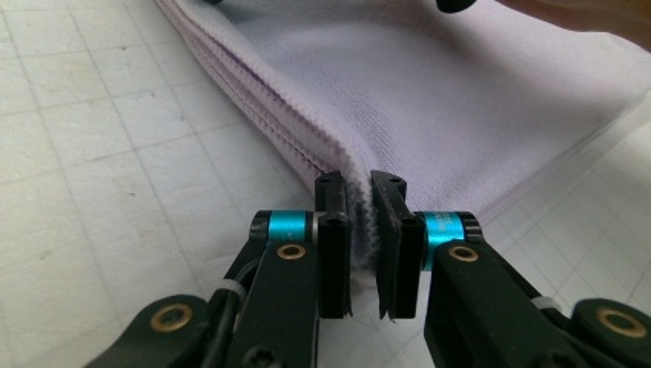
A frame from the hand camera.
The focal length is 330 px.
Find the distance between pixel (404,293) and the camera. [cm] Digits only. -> 7.6
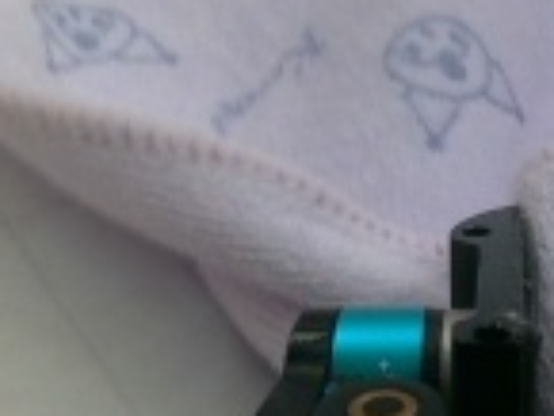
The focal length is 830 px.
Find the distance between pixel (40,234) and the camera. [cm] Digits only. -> 15.1
